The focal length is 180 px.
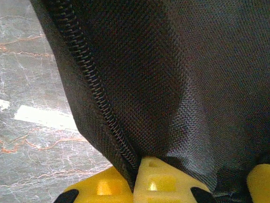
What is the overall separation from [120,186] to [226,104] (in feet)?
0.335

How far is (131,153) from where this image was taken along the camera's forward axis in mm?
92

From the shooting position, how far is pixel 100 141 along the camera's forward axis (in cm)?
8.8

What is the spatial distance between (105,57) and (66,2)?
3.2cm

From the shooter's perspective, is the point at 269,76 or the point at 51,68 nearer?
the point at 269,76

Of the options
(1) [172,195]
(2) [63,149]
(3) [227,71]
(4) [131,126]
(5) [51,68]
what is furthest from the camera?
(2) [63,149]

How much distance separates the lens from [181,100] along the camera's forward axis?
4.20 inches

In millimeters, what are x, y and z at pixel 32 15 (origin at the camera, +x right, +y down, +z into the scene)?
(-87, -73, 153)

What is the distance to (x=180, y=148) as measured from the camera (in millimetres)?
111

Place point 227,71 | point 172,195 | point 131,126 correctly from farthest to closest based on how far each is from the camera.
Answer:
point 227,71, point 131,126, point 172,195

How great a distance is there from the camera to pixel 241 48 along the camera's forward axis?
128 millimetres

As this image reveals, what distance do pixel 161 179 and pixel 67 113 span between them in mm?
144

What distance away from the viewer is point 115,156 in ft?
0.284

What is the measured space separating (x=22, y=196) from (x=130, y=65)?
21.0 cm

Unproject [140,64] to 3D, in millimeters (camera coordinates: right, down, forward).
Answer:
(3, -20, 98)

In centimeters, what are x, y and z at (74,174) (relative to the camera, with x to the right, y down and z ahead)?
(-7.1, 8.6, 21.6)

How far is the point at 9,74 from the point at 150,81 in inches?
5.41

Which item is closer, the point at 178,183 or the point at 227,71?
the point at 178,183

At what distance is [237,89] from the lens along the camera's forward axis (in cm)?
13.6

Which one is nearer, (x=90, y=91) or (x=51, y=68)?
(x=90, y=91)

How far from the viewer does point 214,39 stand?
0.405 ft

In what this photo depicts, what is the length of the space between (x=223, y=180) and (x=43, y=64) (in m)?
0.180

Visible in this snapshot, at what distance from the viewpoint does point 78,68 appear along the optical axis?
0.075 m
